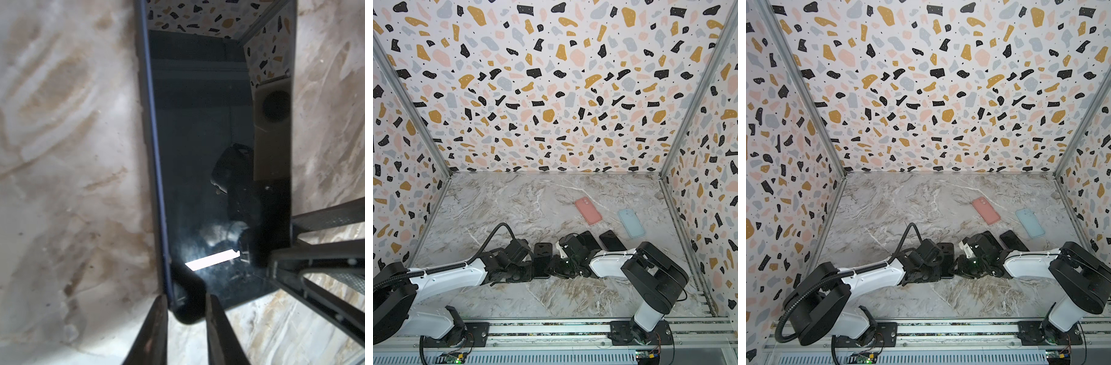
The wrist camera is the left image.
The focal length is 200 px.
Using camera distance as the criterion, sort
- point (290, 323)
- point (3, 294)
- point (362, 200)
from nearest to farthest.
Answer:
1. point (3, 294)
2. point (362, 200)
3. point (290, 323)

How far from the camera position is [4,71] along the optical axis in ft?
0.237

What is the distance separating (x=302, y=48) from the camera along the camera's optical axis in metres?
0.118

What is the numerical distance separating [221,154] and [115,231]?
6.1cm

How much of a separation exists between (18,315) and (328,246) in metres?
0.130

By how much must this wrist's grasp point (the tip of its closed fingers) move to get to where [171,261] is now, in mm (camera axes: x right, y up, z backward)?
(-7, 18, -10)

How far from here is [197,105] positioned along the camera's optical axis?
0.322 feet

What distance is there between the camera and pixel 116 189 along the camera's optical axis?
9.1 centimetres

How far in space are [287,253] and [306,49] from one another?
10.7cm

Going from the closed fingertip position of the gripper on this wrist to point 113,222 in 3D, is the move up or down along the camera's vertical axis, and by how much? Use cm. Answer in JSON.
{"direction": "up", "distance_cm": 3.8}

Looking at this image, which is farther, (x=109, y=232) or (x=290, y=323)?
(x=290, y=323)

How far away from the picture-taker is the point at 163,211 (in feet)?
0.318

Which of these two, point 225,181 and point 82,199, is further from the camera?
point 225,181

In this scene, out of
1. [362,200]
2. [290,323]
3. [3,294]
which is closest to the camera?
[3,294]

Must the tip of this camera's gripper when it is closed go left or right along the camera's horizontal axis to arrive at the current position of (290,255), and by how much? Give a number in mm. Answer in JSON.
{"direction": "right", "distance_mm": 47}

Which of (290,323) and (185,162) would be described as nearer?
(185,162)

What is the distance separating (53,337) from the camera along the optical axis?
89 mm

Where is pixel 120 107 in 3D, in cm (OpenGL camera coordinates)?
(-2.5, 2.9, -8.7)

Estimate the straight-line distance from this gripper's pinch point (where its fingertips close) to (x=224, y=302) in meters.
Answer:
0.035

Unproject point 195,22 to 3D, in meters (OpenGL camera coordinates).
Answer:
(0.006, 0.065, -0.093)

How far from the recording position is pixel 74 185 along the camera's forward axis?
8.4 centimetres

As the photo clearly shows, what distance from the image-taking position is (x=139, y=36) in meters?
0.086

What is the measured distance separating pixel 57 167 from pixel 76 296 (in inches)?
2.11

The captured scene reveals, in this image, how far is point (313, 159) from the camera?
0.134 m

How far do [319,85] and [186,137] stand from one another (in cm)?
9.4

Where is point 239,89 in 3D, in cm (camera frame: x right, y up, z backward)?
(2.9, 4.3, -10.4)

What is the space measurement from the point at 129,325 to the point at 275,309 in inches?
4.01
